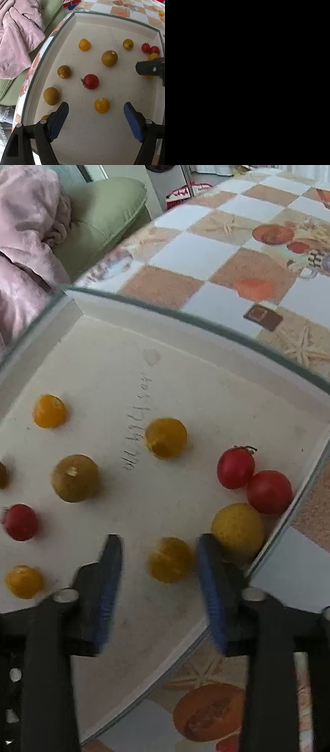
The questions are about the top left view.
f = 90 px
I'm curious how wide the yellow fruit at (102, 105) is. 0.9 in
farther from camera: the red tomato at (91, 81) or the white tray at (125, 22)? the white tray
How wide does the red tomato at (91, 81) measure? 0.9 in
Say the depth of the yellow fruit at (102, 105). 4.7 in
